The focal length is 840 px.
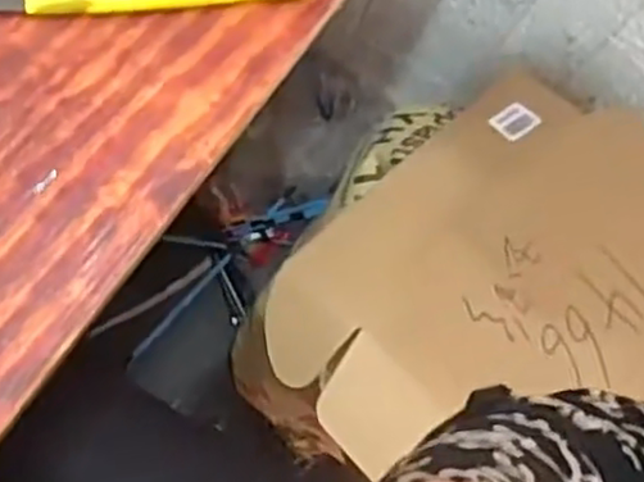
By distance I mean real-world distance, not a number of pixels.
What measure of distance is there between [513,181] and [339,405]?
272mm

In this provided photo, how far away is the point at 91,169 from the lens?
1.190 ft

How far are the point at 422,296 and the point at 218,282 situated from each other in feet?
1.598

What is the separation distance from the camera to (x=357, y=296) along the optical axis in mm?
685

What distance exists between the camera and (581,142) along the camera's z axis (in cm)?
82.7

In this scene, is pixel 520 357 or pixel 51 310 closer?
pixel 51 310

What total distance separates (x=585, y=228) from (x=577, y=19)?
237 millimetres

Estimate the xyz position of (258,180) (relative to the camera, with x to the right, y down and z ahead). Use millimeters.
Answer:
(-88, -83, 1139)

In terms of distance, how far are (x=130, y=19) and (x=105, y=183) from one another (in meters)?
0.085

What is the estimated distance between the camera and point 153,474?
64.3cm

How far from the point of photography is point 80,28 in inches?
15.01

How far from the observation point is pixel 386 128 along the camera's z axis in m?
0.847

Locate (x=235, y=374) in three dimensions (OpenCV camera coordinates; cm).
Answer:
(-11.2, 17.0, 107.5)

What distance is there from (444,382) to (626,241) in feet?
0.749

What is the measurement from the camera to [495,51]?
0.984 m

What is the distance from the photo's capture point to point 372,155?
0.841 m

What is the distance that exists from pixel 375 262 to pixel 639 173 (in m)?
0.282

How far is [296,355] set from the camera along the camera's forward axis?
2.230ft

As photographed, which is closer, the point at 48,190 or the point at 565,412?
the point at 565,412

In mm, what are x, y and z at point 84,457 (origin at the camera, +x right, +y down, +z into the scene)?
(-174, 158, 603)

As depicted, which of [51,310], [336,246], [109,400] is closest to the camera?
[51,310]

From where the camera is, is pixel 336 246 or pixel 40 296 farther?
pixel 336 246

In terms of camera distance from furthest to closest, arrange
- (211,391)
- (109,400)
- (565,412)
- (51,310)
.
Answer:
(211,391) → (109,400) → (51,310) → (565,412)
